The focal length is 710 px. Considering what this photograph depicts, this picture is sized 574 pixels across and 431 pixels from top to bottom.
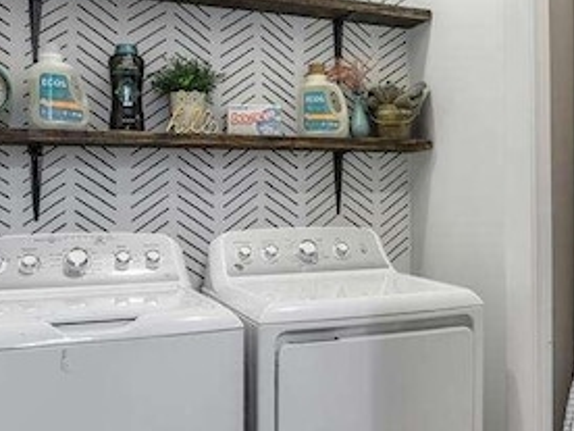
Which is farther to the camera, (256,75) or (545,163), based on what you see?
(256,75)

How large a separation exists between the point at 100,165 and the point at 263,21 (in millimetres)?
784

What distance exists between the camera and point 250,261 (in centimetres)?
241

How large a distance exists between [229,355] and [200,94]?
40.6 inches

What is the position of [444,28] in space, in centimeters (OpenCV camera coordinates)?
(59, -71, 261)

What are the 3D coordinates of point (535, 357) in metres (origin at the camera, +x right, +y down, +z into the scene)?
(0.69, 0.39, 1.90)

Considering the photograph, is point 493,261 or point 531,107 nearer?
point 531,107

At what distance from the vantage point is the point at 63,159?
8.24ft

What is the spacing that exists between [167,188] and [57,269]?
20.3 inches

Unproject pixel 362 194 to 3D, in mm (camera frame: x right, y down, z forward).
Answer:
(310, -85, 2847)

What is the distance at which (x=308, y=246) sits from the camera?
2.47 metres

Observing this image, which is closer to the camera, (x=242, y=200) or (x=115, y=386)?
(x=115, y=386)

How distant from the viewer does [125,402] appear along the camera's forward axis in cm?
176

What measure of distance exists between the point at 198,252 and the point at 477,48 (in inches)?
48.5

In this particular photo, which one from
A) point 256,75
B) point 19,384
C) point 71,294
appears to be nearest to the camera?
point 19,384

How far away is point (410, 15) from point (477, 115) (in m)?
0.53

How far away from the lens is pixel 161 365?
179cm

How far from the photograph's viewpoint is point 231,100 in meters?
2.67

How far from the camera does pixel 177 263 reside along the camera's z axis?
7.79ft

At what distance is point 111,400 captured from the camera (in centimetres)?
175

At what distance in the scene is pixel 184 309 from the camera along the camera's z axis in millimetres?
1906

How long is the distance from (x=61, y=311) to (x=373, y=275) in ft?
3.31

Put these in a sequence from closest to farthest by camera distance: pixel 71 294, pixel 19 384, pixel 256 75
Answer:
pixel 19 384 → pixel 71 294 → pixel 256 75
